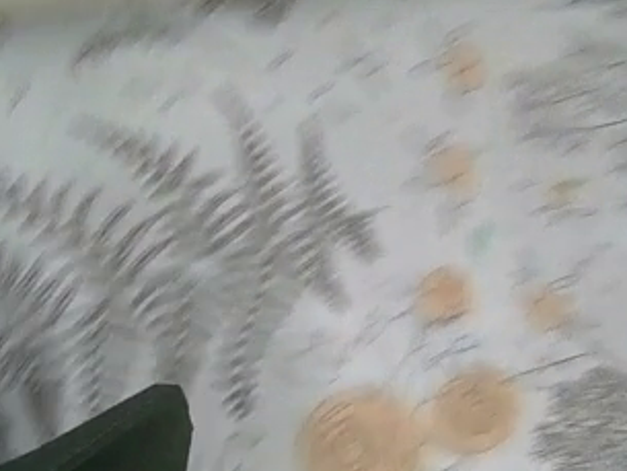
Question: Is the surface at (x=9, y=389) nearer than 50 centimeters to the camera or not? Write 1 for yes and 0 for no.
Answer: 1

Question: i need the depth for the surface at (x=459, y=155)
Give it in centimeters. No need to be exact.
Answer: From the lens, the surface at (x=459, y=155) is about 29 centimeters away.

Question: i need the depth for the surface at (x=488, y=50)
Give it in centimeters. No need to be exact.
Answer: The camera sees the surface at (x=488, y=50) at a depth of 30 centimeters.

Question: What is the depth value of the surface at (x=541, y=301)? Give it in centimeters. No need to be exact.
Answer: The surface at (x=541, y=301) has a depth from the camera of 29 centimeters.

